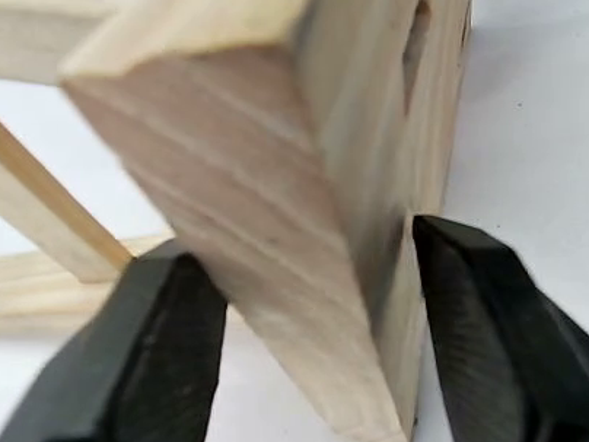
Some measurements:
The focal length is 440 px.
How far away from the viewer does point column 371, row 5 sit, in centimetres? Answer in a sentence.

The depth at point column 371, row 5 is 6.8 centimetres.

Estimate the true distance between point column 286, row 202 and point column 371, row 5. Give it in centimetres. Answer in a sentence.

The distance from point column 286, row 202 to point column 371, row 5 is 3.4 centimetres.

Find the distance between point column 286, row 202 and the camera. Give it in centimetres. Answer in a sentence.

From the viewpoint of this photo, point column 286, row 202 is 6.0 centimetres away.

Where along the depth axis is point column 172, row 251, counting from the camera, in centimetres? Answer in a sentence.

The picture puts point column 172, row 251 at a depth of 7.6 centimetres.

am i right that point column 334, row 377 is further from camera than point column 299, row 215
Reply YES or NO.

YES

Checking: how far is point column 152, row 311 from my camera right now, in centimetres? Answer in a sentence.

From the lens, point column 152, row 311 is about 6.5 centimetres away.

